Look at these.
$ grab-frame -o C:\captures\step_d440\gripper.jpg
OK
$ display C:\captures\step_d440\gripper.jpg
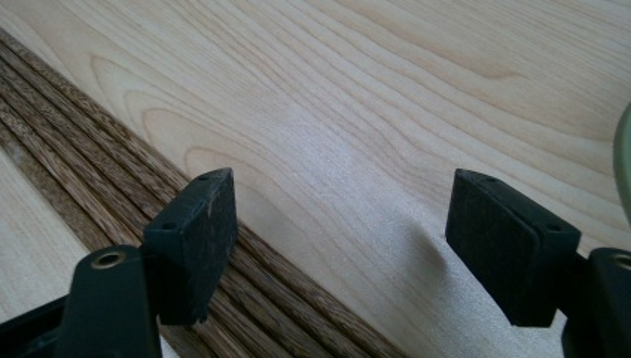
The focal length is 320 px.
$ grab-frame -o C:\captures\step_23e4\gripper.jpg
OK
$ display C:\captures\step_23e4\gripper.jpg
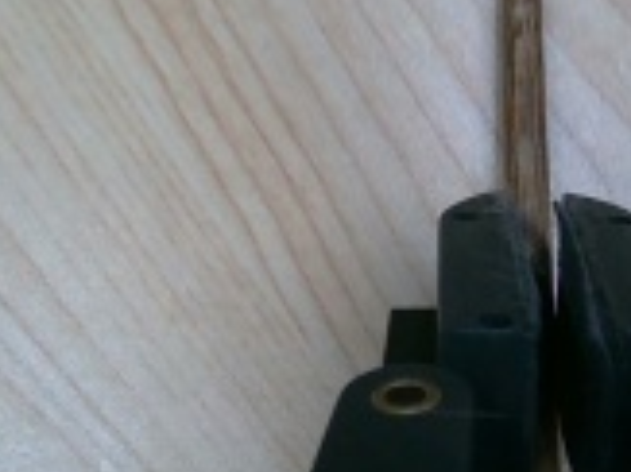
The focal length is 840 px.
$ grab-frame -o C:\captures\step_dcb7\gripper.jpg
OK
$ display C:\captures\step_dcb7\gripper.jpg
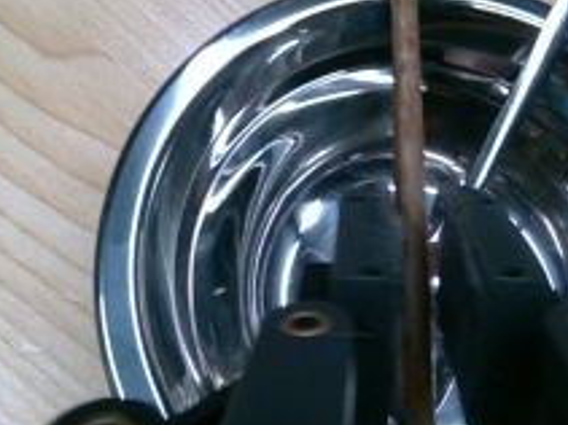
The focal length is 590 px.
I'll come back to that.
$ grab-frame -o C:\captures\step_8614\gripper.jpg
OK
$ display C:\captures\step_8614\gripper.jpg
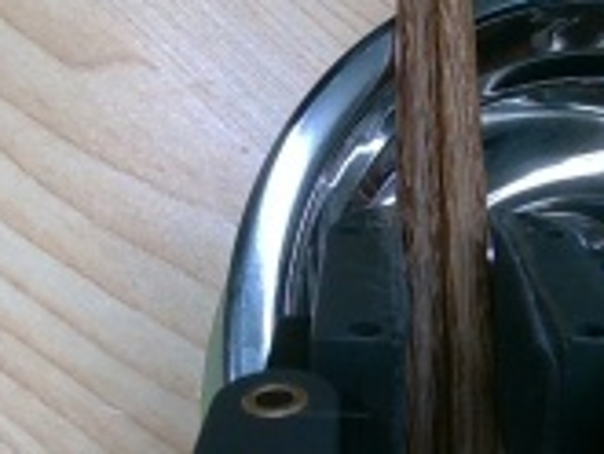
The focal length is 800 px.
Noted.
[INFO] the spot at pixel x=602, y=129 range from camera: 15.0 centimeters
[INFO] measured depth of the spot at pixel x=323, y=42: 18.7 centimeters
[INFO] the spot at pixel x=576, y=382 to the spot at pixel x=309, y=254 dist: 4.6 centimeters
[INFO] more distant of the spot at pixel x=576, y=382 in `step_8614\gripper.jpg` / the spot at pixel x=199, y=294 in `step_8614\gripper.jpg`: The spot at pixel x=199, y=294 in `step_8614\gripper.jpg`
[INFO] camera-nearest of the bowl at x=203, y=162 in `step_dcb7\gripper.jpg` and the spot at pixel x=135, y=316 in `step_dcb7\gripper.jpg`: The spot at pixel x=135, y=316 in `step_dcb7\gripper.jpg`
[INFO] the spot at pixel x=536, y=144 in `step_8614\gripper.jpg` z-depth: 14.9 centimeters
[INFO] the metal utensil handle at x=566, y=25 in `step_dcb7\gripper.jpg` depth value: 13.2 centimeters
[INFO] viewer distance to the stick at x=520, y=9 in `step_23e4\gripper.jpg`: 12.7 centimeters
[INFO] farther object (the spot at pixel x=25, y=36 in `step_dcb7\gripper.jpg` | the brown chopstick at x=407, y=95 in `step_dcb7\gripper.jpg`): The spot at pixel x=25, y=36 in `step_dcb7\gripper.jpg`
